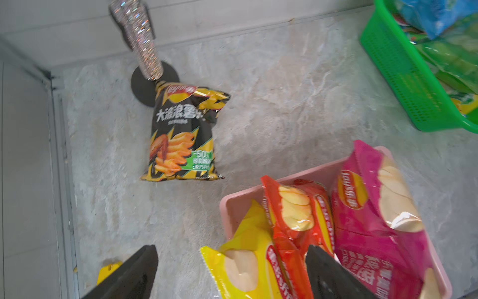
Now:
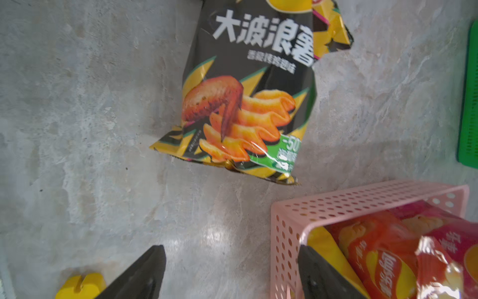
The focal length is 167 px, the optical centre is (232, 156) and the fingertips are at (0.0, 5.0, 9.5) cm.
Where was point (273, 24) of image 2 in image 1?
[174, 108]
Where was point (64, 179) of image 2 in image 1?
[105, 206]
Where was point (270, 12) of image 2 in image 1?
[173, 104]
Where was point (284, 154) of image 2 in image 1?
[197, 160]
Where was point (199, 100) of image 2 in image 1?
[153, 148]
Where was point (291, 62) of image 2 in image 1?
[185, 119]
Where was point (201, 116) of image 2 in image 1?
[154, 155]
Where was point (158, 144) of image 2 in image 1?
[142, 176]
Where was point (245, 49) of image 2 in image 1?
[167, 121]
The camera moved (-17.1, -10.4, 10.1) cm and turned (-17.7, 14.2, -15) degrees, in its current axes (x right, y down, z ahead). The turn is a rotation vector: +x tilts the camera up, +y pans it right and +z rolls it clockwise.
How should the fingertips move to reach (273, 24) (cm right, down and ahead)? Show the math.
In image 1: (174, 108)
Lens distortion: small
Corrected for the turn = (174, 108) rotated by (17.7, -14.2, 15) degrees = (134, 7)
Disparity in x = 134 - 273 = -139 px
Pixels from centre = 134 - 232 = -98 px
Depth = (focal length * move right - pixels from centre * move ahead) / disparity = (167 * (-17.1) - (-98) * 10.1) / (-139) = (-2855.7 - (-989.8)) / (-139) = -1865.9 / (-139) = 13.4 cm
Right of the camera: about 3.4 cm
Down from the camera: about -9.9 cm
From the fingertips = (right, down, depth) - fingertips = (3.4, -9.9, 13.4) - (0.0, 5.0, 9.5) = (3.4, -14.9, 3.9) cm
Between the fingers? no
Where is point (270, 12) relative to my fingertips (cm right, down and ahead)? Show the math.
In image 1: (173, 104)
Lens distortion: small
Corrected for the turn = (173, 104) rotated by (17.7, -14.2, 15) degrees = (133, 0)
Disparity in x = 133 - 270 = -137 px
Pixels from centre = 133 - 232 = -99 px
Depth = (focal length * move right - pixels from centre * move ahead) / disparity = (167 * (-17.1) - (-99) * 10.1) / (-137) = (-2855.7 - (-999.9)) / (-137) = -1855.8 / (-137) = 13.5 cm
Right of the camera: about 3.1 cm
Down from the camera: about -10.9 cm
From the fingertips = (right, down, depth) - fingertips = (3.1, -10.9, 13.5) - (0.0, 5.0, 9.5) = (3.1, -15.9, 4.0) cm
Between the fingers? no
